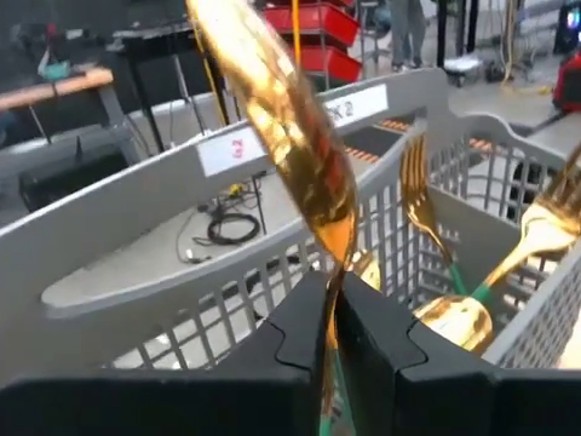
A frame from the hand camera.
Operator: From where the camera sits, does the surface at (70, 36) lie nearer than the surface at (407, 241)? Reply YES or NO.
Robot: NO
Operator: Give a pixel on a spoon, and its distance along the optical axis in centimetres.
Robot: (276, 109), 7.7 centimetres
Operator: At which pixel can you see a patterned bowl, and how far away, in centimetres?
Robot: I don't see the patterned bowl anywhere in the frame.
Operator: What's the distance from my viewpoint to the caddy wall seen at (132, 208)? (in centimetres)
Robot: Somewhere near 13.0 centimetres.
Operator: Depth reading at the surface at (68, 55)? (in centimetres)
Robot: Close to 215.3 centimetres.
